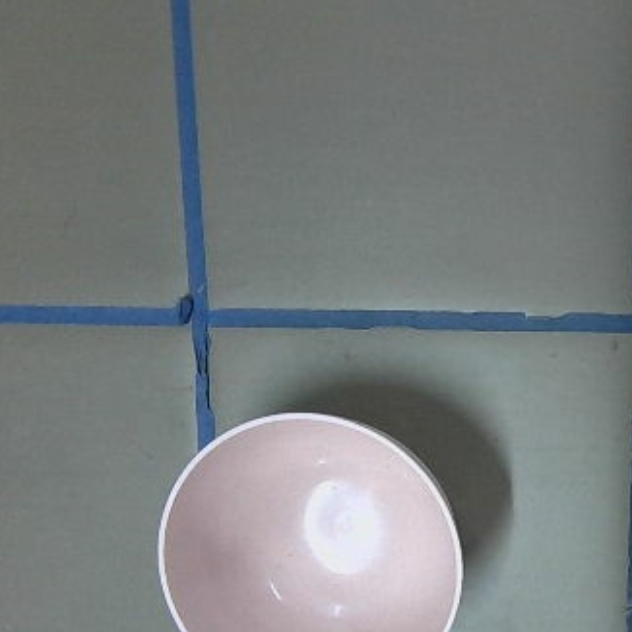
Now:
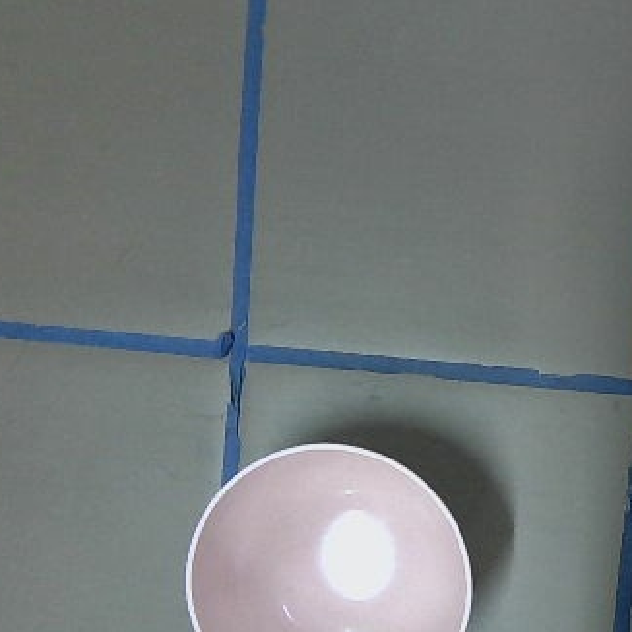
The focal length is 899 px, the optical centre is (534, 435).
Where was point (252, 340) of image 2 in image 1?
[214, 304]
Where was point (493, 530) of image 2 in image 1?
[490, 489]
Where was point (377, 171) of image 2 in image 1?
[328, 104]
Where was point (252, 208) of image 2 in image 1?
[198, 158]
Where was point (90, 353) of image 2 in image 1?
[46, 331]
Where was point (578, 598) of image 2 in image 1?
[587, 555]
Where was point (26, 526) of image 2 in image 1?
[5, 517]
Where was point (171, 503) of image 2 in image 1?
[149, 483]
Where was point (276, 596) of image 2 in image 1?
[265, 574]
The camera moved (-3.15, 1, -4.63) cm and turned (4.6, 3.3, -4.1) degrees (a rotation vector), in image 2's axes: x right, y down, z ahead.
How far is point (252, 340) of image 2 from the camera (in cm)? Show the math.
Same point in image 1: (214, 304)
Lens distortion: small
Corrected for the turn = (214, 304) rotated by (-4.6, -3.3, 4.1) degrees = (166, 350)
Disparity in x = 166 - 252 = -86 px
Pixels from centre = 166 - 534 = -368 px
Depth = (focal length * move right - pixels from centre * move ahead) / disparity = (899 * (-3.15) - (-368) * (-4.63)) / (-86) = (-2831.85 - 1703.84) / (-86) = -4535.69 / (-86) = 52.7 cm
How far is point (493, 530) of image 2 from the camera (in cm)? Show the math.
Same point in image 1: (490, 489)
Lens distortion: small
Corrected for the turn = (490, 489) rotated by (-4.6, -3.3, 4.1) degrees = (431, 557)
Disparity in x = 431 - 493 = -62 px
Pixels from centre = 431 - 534 = -103 px
Depth = (focal length * move right - pixels from centre * move ahead) / disparity = (899 * (-3.15) - (-103) * (-4.63)) / (-62) = (-2831.85 - 476.89) / (-62) = -3308.74 / (-62) = 53.4 cm
